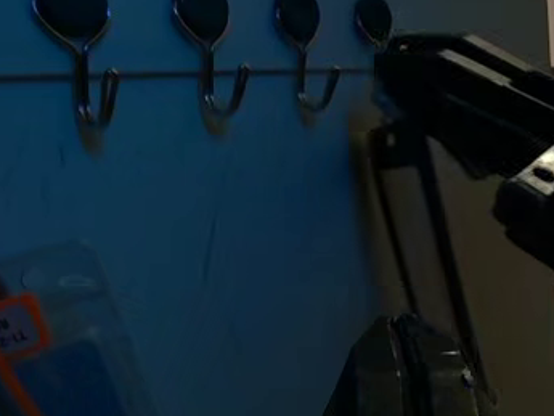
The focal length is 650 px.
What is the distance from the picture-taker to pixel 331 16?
10.50 inches

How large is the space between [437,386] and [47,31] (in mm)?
153

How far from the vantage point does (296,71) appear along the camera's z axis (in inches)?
9.96

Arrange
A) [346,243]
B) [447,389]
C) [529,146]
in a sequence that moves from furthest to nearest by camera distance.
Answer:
1. [346,243]
2. [529,146]
3. [447,389]

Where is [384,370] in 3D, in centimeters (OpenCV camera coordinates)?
(1.4, 2.2, 8.4)

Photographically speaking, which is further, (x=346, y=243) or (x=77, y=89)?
(x=346, y=243)

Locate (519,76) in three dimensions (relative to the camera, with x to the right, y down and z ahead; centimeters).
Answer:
(7.4, -4.0, 19.3)

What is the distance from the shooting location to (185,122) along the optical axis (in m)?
0.22

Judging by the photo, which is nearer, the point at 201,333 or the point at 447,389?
the point at 447,389

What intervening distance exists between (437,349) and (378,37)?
0.715ft

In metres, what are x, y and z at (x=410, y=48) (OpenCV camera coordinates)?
(0.041, -0.049, 0.199)

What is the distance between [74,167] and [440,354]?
136 millimetres

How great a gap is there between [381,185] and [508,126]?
96 mm

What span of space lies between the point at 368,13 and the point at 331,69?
0.121 feet

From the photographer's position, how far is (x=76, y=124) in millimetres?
193

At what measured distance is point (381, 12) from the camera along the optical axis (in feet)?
0.94

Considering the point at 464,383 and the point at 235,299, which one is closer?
the point at 464,383

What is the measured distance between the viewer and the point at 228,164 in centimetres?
23.3

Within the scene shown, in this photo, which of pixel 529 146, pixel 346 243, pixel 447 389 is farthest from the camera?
pixel 346 243

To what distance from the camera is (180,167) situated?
21.9cm

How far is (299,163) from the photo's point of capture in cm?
25.5

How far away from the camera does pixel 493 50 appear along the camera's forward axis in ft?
0.66
